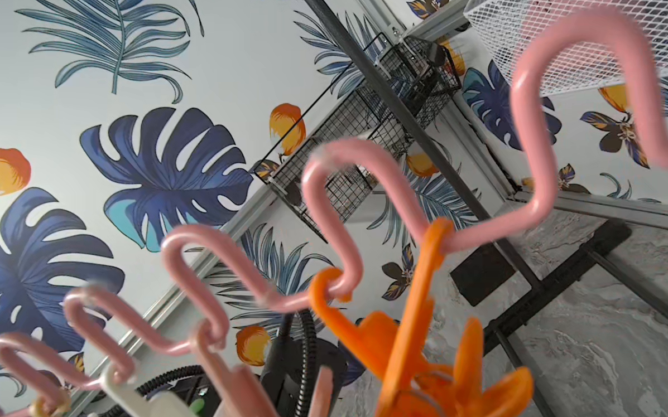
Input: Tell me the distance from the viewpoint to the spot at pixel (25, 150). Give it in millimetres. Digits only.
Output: 663
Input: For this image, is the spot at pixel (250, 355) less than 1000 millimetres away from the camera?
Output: yes
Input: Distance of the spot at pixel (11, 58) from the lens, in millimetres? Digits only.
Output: 645
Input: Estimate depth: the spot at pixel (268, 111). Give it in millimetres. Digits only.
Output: 731
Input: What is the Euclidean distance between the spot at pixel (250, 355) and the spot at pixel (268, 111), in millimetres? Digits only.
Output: 453
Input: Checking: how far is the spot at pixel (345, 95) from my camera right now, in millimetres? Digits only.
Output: 755
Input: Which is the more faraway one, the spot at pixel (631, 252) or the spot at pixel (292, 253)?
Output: spot at pixel (292, 253)
